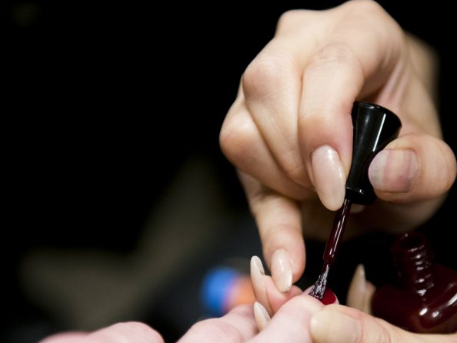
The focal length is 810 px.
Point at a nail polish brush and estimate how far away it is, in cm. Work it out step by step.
Pixel: (357, 181)
Edges: (318, 299), (381, 107)
Span in the image = √((381 - 318)² + (299 - 107)²) = 202 px
Physical span ≈ 7.3 cm
Depth = focal length · physical span / span in the image = 810 · 7.3 / 202 = 29.3 cm
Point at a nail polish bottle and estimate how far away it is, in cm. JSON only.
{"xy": [425, 291], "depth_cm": 30.3}
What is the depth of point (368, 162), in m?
0.294
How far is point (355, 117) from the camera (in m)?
0.295
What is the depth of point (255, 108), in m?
0.315
